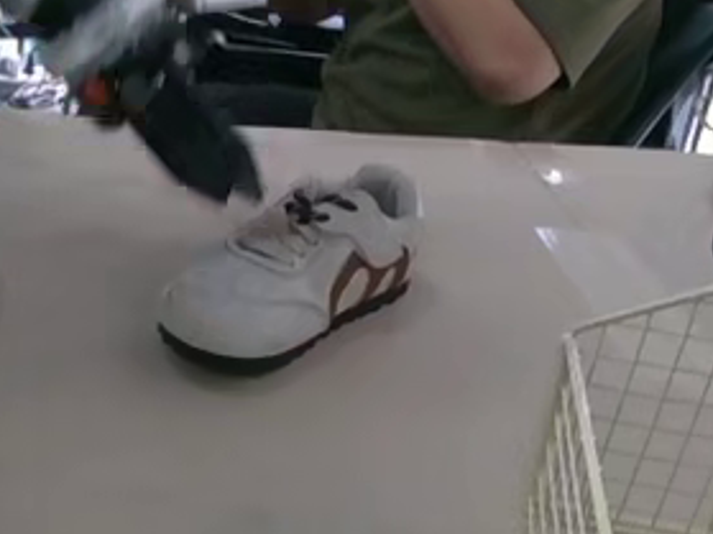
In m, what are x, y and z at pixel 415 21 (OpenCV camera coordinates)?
(0.055, -0.233, 0.935)

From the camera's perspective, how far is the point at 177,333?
18.86 inches

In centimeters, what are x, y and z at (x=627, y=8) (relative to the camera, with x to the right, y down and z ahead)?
(23.9, -22.9, 88.2)

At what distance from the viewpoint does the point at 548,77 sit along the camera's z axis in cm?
87.9

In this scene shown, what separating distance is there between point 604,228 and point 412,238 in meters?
0.209

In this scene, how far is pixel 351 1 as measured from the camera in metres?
0.989

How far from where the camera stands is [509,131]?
95.1cm

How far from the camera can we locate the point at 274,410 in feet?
1.533

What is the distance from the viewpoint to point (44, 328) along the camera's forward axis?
1.602 ft

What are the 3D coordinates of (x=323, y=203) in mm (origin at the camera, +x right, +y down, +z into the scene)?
(-18, -33, 509)

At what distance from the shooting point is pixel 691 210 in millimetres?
736

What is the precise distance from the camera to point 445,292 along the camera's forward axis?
575 millimetres

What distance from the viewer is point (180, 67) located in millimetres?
492
